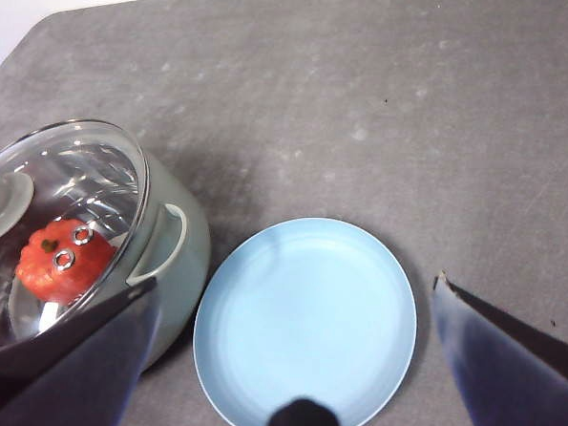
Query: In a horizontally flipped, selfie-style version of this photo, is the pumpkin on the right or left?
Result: Right
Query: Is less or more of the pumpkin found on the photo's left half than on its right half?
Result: More
